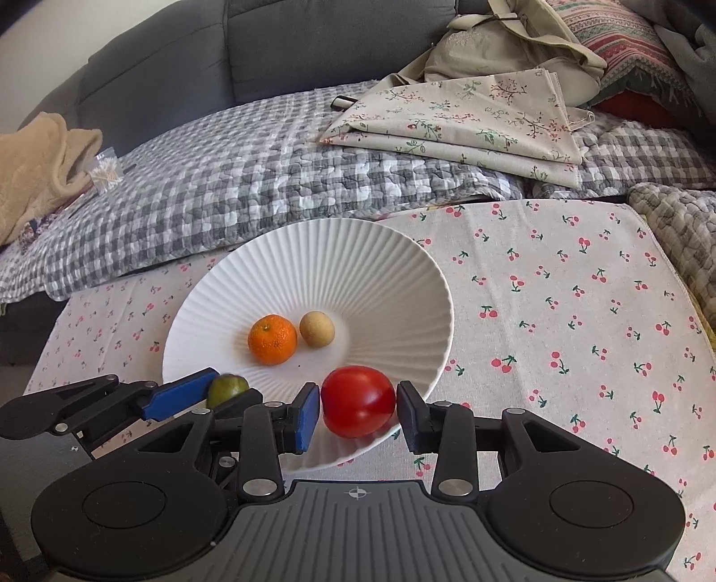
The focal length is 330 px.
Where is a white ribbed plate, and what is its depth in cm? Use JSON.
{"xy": [358, 268], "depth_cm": 26.6}
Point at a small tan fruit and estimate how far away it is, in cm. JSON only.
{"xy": [317, 329], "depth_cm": 23.7}
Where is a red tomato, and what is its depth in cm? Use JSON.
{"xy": [358, 401], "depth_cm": 12.7}
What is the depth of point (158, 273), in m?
0.36
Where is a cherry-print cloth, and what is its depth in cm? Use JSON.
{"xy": [560, 313], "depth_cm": 22.9}
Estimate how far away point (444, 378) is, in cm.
22.0
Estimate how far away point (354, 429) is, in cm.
12.9
